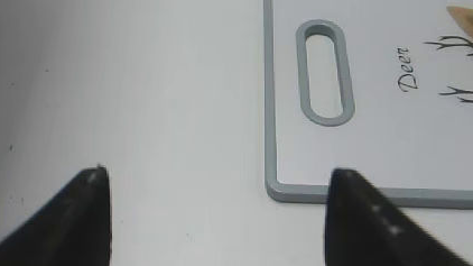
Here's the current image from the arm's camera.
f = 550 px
**Question:** What about the grey handle at (320, 27), within 88 centimetres of the jaw tips? Answer yes or no.
**Answer:** yes

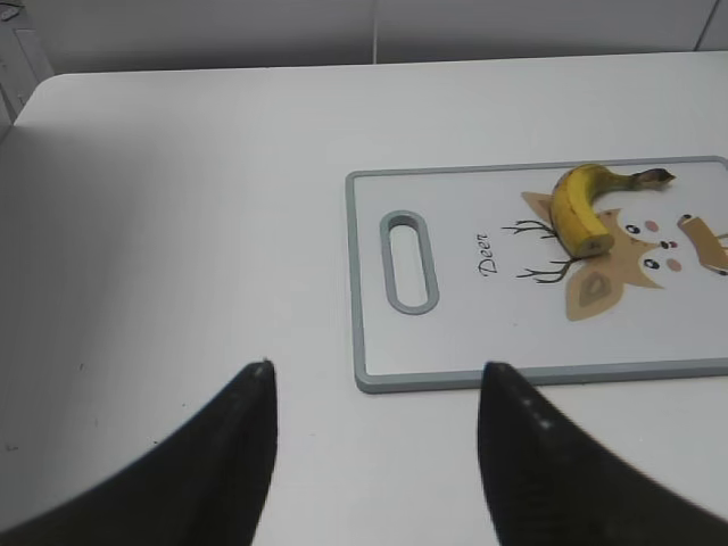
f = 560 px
**Question:** What about the banana at (585, 238), within 90 centimetres of the jaw tips? Answer yes or no.
**Answer:** yes

